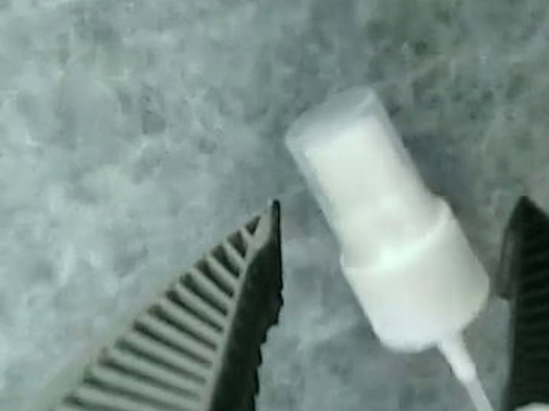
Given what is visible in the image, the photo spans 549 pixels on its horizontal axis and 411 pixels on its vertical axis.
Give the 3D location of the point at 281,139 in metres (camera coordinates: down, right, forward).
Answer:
(-0.012, 0.001, 0.119)

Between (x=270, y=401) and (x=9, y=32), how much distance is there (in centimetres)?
8.5

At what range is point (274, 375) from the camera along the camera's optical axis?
13.9 cm

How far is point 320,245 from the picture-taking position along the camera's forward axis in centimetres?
12.7

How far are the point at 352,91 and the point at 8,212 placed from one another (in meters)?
0.07

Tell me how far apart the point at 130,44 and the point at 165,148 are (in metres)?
0.02

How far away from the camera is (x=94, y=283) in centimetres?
13.4

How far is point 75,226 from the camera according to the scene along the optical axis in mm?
129

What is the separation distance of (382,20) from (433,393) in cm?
7.6

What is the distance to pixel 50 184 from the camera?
12.6 cm

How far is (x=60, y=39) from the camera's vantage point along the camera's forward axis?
11.6 cm

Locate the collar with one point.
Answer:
[419,289]

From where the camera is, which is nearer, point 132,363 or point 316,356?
point 132,363

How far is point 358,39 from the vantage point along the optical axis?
11.1 centimetres

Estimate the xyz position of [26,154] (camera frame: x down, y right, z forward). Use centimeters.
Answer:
(-0.9, -4.3, 12.4)

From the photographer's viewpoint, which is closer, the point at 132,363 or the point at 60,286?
the point at 132,363

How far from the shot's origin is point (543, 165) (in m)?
0.12
